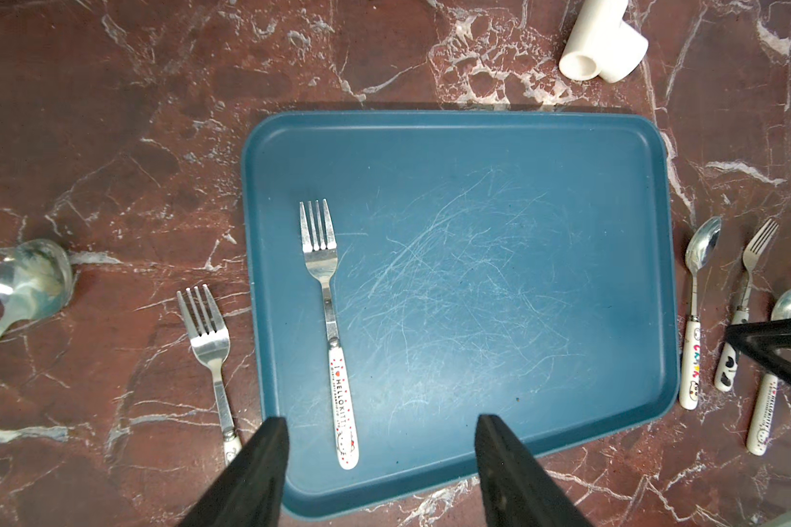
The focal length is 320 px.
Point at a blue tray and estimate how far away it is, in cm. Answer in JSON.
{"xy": [502, 285], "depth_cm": 27.1}
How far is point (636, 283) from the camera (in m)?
0.311
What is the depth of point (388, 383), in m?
0.246
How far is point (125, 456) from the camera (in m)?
0.210
